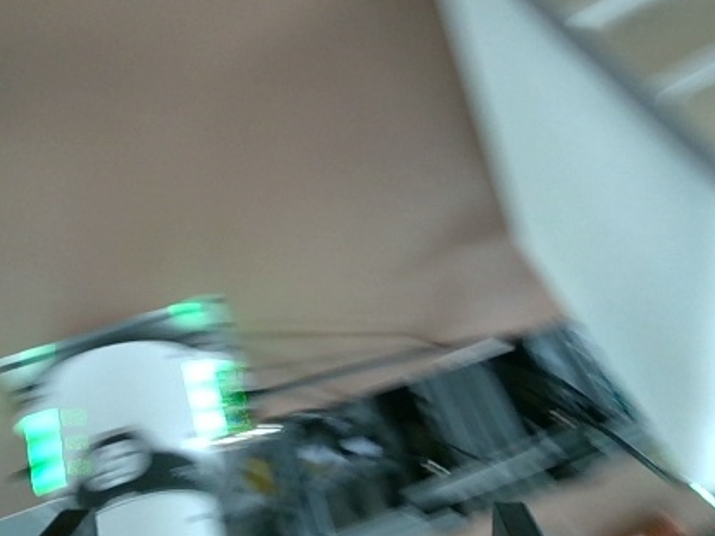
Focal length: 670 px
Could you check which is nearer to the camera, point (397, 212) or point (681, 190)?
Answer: Point (681, 190).
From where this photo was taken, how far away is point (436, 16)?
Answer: Around 468 millimetres.
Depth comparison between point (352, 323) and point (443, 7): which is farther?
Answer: Point (352, 323).
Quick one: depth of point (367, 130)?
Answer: Around 521 millimetres.
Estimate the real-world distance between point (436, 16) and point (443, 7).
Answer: Around 9 millimetres.
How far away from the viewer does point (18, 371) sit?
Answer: Around 575 millimetres.
